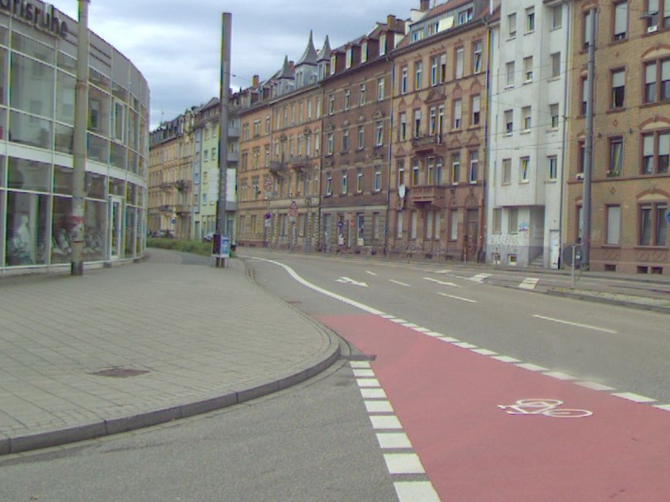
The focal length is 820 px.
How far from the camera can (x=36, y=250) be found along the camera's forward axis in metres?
26.2

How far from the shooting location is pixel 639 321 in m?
14.4

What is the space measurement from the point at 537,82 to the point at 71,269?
30842 millimetres

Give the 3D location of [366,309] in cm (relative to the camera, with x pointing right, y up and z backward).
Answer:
(65, -111, -1620)

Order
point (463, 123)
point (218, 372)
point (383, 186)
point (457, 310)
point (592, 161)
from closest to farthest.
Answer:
point (218, 372), point (457, 310), point (592, 161), point (463, 123), point (383, 186)

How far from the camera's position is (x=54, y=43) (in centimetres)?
2362

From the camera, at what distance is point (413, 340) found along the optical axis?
11.9m

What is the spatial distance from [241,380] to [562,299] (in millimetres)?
12150

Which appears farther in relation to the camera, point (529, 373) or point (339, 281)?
point (339, 281)

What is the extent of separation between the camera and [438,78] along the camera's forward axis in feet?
182

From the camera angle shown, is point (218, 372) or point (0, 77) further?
point (0, 77)

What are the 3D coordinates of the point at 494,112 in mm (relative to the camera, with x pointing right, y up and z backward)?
(9638, 7955, -48676)

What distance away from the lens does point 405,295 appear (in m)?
19.7

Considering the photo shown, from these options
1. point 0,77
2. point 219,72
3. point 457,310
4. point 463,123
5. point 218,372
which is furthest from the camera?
point 463,123

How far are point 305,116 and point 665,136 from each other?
145 ft

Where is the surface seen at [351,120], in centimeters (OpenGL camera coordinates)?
(144, 1040, -6799)

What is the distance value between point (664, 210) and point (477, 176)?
17.9m

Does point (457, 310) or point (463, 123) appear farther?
point (463, 123)

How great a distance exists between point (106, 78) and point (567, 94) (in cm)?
2589

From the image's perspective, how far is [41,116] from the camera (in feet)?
81.6

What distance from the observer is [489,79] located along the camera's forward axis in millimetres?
50221

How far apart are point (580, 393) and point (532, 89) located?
39.6 m

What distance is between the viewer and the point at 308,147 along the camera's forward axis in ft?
249
